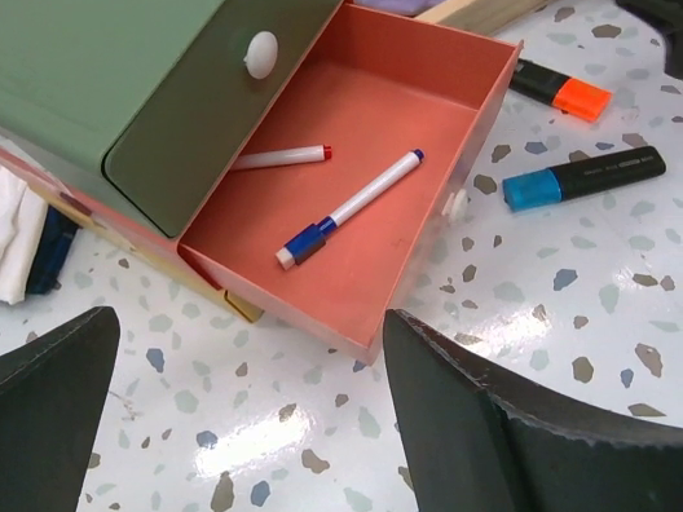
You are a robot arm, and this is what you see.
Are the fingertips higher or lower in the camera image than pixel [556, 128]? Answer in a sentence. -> The fingertips are lower in the camera image.
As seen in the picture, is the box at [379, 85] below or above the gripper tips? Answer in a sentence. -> The box at [379, 85] appears above the gripper tips in the picture.
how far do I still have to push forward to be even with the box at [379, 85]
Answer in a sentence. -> Depth-wise, along the approach, the box at [379, 85] lies in front of the fingers by 22.6 cm.
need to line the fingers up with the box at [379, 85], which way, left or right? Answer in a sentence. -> Aligning the TCP with the box at [379, 85] requires a shift to the right.
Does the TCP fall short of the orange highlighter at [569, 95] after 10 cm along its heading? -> yes
